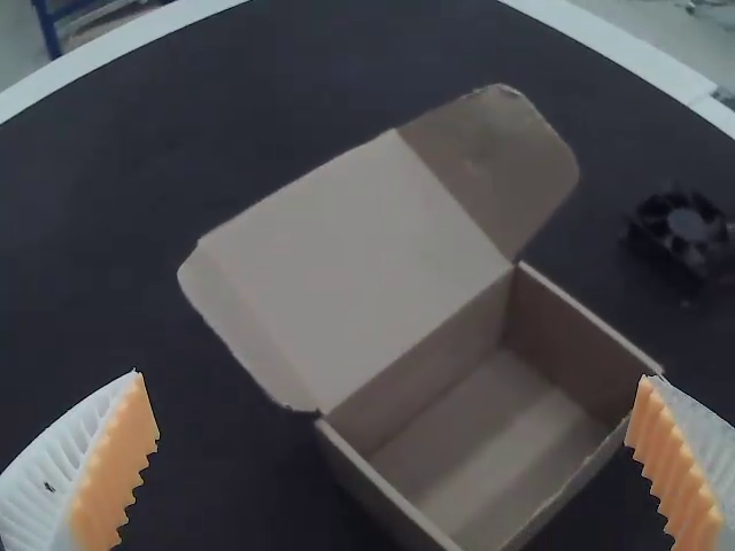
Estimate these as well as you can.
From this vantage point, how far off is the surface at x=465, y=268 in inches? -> Around 15.7 in.
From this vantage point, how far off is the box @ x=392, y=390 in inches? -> Around 15.2 in.
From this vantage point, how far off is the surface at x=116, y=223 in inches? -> Around 23.1 in.
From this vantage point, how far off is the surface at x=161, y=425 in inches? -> Around 17.4 in.
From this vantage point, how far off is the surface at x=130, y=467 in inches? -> Around 4.7 in.
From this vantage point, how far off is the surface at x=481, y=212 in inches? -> Around 16.0 in.
